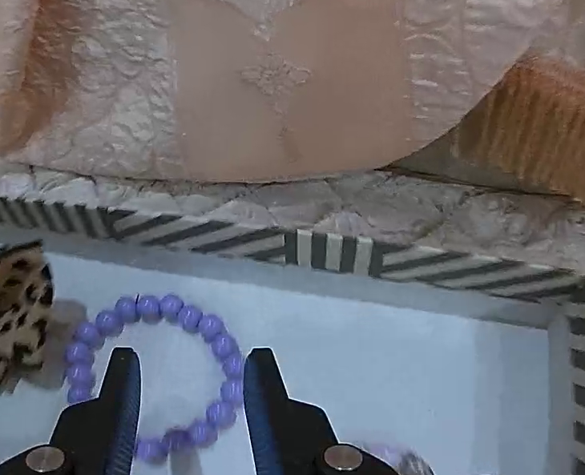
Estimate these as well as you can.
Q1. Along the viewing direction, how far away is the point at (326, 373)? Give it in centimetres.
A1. 17.2 centimetres.

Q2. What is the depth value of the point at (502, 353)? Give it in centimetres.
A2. 17.3 centimetres.

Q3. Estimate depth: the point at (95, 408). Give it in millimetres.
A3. 90 millimetres.

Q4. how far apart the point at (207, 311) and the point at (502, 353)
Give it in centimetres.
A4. 11.5 centimetres.

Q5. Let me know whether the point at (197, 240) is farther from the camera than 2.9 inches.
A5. Yes.

